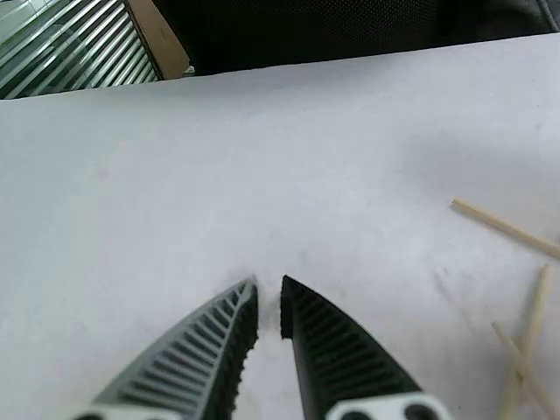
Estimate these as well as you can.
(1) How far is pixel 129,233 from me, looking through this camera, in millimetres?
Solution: 290
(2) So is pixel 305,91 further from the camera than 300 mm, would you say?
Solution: Yes
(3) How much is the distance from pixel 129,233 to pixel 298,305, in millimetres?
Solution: 206
